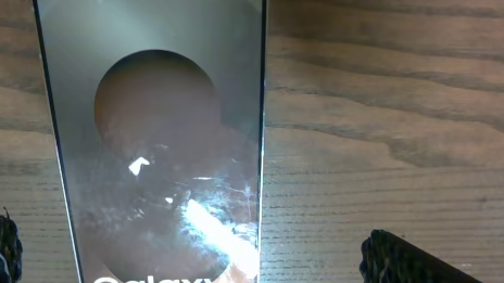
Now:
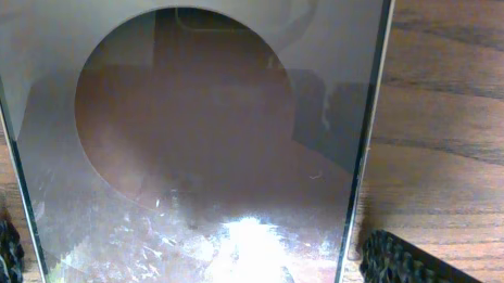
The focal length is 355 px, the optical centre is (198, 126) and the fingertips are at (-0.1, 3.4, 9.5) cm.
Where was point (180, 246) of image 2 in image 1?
[158, 194]
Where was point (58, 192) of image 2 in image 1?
[81, 161]
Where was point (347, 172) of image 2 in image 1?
[254, 141]
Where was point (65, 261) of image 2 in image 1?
[84, 208]
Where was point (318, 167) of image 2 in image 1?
[238, 139]
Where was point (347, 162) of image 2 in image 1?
[253, 135]
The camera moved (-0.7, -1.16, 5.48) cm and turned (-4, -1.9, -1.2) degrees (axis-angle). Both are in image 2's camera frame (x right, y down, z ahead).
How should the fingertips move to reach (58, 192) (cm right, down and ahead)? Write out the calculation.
In image 1: (81, 161)
Lens distortion: small
Corrected for the turn = (81, 161) rotated by (4, 1.9, 1.2) degrees = (94, 134)
Parallax in y = 134 − 192 = -58 px
Pixels from centre = 134 − 126 = 8 px
Depth = (focal length × move down − pixels from centre × move ahead) / parallax = (355 × (-1.16) − 8 × 5.48) / (-58) = (-411.8 − 43.84) / (-58) = -455.64 / (-58) = 7.9 cm
Right of the camera = (x − centre x) × depth / focal length = (58 − 198) × 7.9 / 355 = -3.1 cm
Down from the camera = (y − centre y) × depth / focal length = (192 − 126) × 7.9 / 355 = 1.5 cm
From the fingertips = (right, down, depth) − fingertips = (-3.1, 1.5, 7.9) − (-0.1, 3.4, 9.5) = (-3.0, -1.9, -1.6) cm
Would closing now pinch that exact spot? no
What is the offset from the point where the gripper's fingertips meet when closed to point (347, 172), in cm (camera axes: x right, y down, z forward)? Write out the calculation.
In image 1: (254, 141)
Lens distortion: small
Corrected for the turn = (254, 141) rotated by (4, 1.9, 1.2) degrees = (266, 118)
Parallax in x = 266 − 347 = -81 px
Pixels from centre = 266 − 198 = 68 px
Depth = (focal length × move right − pixels from centre × move ahead) / parallax = (355 × (-0.7) − 68 × 5.48) / (-81) = (-248.5 − 372.64) / (-81) = -621.14 / (-81) = 7.7 cm
Right of the camera = (x − centre x) × depth / focal length = (347 − 198) × 7.7 / 355 = 3.2 cm
Down from the camera = (y − centre y) × depth / focal length = (172 − 126) × 7.7 / 355 = 1.0 cm
From the fingertips = (right, down, depth) − fingertips = (3.2, 1.0, 7.7) − (-0.1, 3.4, 9.5) = (3.3, -2.4, -1.8) cm
Would closing now pinch that exact spot? no
